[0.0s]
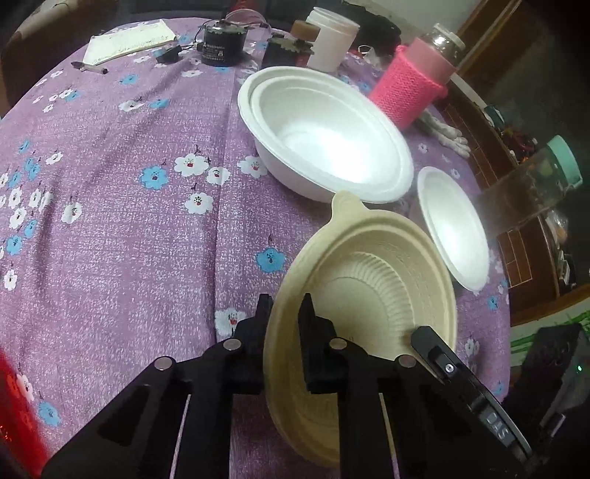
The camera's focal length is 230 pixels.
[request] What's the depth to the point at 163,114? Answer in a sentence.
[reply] It's about 16.7 centimetres away.
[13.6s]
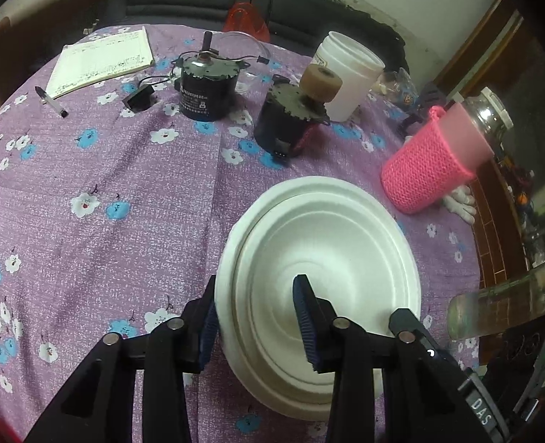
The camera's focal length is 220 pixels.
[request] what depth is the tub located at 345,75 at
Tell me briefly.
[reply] 20.7 centimetres or so.
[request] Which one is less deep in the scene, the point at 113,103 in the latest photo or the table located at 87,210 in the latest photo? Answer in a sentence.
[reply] The table located at 87,210 in the latest photo is in front.
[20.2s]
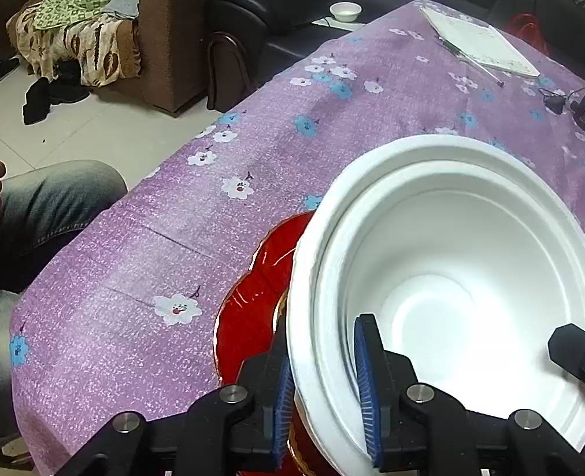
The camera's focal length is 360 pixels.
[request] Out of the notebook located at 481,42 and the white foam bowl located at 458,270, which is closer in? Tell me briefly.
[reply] Should be the white foam bowl.
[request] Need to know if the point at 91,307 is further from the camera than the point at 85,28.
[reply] no
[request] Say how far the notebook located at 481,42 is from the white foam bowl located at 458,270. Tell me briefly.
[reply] Straight line: 54.2 centimetres.
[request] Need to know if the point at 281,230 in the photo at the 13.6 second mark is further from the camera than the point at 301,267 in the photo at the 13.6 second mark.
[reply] no
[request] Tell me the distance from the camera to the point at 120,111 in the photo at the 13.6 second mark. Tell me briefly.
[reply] 17.5 centimetres from the camera.
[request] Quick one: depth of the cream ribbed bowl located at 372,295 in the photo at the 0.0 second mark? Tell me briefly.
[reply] Approximately 14.9 centimetres.
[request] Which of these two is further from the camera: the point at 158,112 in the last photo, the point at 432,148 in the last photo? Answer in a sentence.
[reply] The point at 158,112 in the last photo lies farther out.
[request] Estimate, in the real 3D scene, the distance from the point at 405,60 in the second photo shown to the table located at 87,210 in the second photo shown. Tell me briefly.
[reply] Roughly 154.2 centimetres in a straight line.
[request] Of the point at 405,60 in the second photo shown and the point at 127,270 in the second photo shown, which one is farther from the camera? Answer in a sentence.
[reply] The more distant is the point at 405,60 in the second photo shown.
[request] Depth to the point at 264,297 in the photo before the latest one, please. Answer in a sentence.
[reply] It's 13.6 centimetres away.
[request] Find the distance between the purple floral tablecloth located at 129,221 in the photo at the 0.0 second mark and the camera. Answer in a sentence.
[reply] The purple floral tablecloth located at 129,221 in the photo at the 0.0 second mark sits about 12.6 centimetres away.
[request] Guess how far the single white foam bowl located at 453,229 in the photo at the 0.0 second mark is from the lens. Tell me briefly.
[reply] 21.3 centimetres, roughly.
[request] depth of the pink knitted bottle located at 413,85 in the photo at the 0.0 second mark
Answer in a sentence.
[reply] It's about 20.1 centimetres away.
